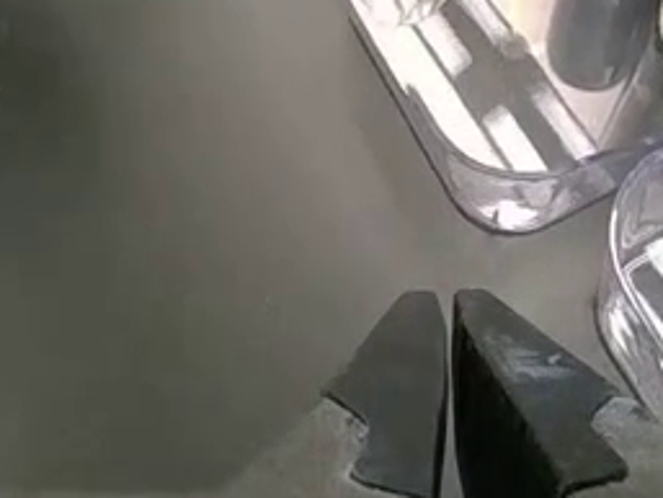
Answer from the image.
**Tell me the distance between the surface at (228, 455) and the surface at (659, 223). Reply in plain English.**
distance from the surface at (228, 455) to the surface at (659, 223) is roughly 19.2 cm

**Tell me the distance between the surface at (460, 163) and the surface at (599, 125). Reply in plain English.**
distance from the surface at (460, 163) to the surface at (599, 125) is roughly 6.0 cm

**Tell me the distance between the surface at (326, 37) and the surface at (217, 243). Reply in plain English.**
distance from the surface at (326, 37) to the surface at (217, 243) is roughly 10.5 cm

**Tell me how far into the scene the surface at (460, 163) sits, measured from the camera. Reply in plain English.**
The z-distance from the camera to the surface at (460, 163) is 34.6 cm.

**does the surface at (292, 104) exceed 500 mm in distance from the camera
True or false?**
false

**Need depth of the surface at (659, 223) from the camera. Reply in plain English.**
The z-distance from the camera to the surface at (659, 223) is 32.8 cm.

